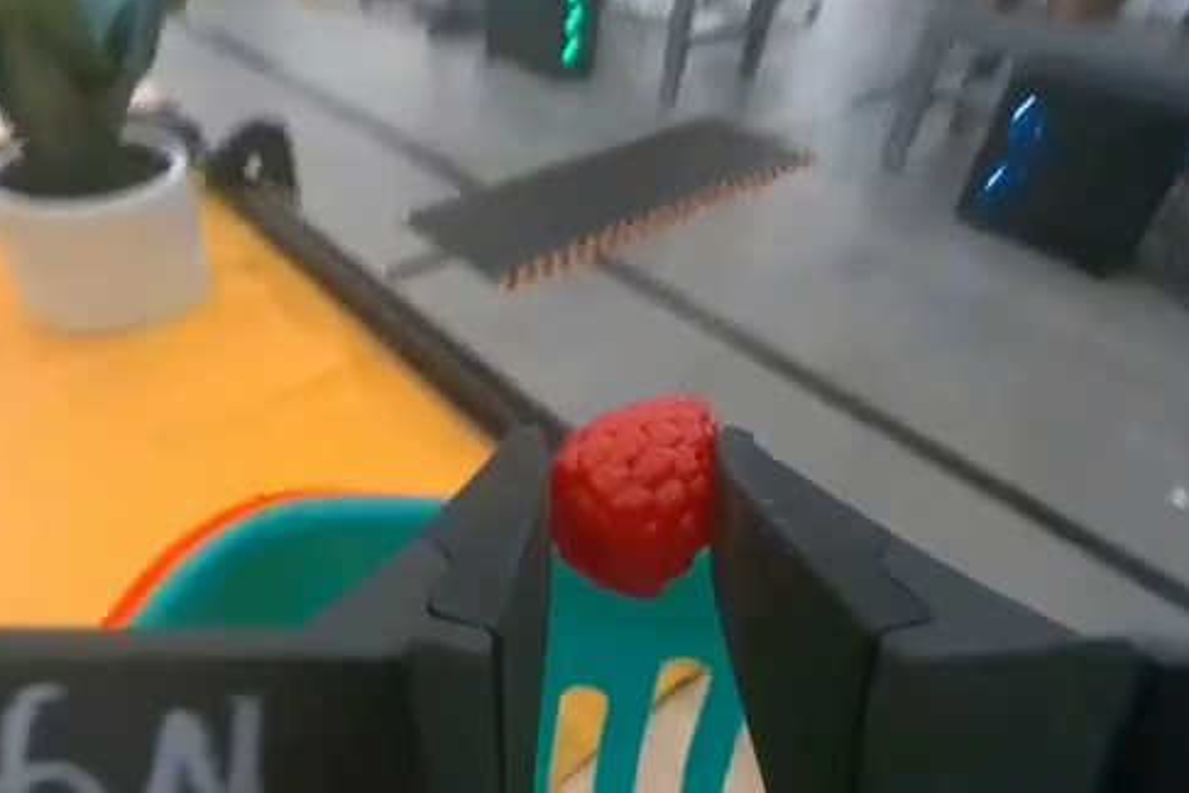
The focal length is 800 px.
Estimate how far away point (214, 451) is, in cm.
35.2
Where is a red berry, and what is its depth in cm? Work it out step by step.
Position in the image: (632, 495)
Edge pixels: (634, 405), (634, 595)
Size in the image = 595 - 405 = 190 px
Real size ~ 2.5 cm
Distance from the camera = focal length * real size / size in the image = 800 * 2.5 / 190 = 10.5 cm
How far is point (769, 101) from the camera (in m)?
3.26
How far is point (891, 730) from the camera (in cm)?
5.5
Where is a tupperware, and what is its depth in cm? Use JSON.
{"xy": [282, 551], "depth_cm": 21.2}
